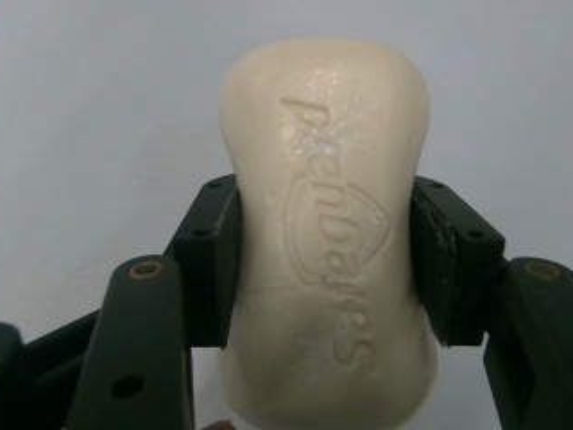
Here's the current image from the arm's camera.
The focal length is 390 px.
**How far away does the point at (126, 77) sit from the point where this was shot? Measure in centimeters. No need to be exact.**
15

**I need to know which is nearer the camera, the point at (477, 251) or the point at (25, 330).**
point at (477, 251)

**Along the viewing direction, how far away is the point at (482, 122)? Measure in centimeters. No need to be exact.**
15

**Tell me how far into the scene the point at (555, 181) sits, measured from the camera. Measure in centimeters. No need to be exact.**
15

**What distance is the point at (480, 178) from the camera at? Measure in centimeters. No need to be exact.**
15

